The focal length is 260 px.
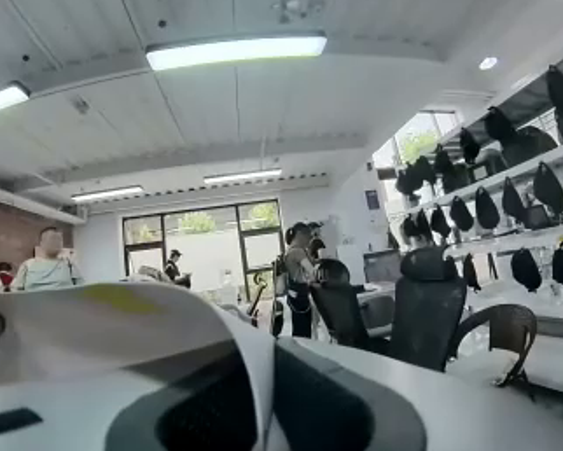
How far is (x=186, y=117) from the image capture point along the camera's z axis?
2.655m

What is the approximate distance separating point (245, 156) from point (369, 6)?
93.79 inches

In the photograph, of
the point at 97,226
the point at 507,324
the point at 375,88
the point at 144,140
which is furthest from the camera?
the point at 97,226

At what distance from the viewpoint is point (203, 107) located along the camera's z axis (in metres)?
2.543

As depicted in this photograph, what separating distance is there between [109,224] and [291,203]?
3.551m

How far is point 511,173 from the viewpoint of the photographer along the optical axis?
120.3 cm

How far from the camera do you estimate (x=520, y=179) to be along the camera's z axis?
1233mm

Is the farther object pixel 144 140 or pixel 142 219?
pixel 142 219

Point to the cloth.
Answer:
(114,319)

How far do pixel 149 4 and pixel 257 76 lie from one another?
1.135 metres

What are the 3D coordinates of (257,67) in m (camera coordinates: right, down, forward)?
(-0.206, -1.386, 2.076)

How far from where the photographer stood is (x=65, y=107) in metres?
1.969

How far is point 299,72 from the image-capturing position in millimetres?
2224

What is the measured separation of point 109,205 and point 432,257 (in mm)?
5318

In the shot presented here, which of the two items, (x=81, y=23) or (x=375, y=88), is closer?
(x=81, y=23)

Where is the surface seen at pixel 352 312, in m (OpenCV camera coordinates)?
(0.374, 0.461, 1.347)

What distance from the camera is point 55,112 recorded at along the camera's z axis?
1.985 meters

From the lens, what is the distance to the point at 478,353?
1.272 m
